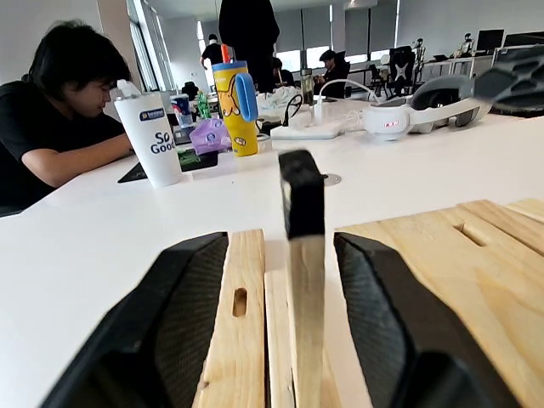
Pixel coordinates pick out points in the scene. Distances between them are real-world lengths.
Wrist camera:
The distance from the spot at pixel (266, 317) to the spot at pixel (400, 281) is 13.7 cm.
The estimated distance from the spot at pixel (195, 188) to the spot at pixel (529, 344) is 48.7 cm.
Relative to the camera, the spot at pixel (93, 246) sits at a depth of 34.1 cm.
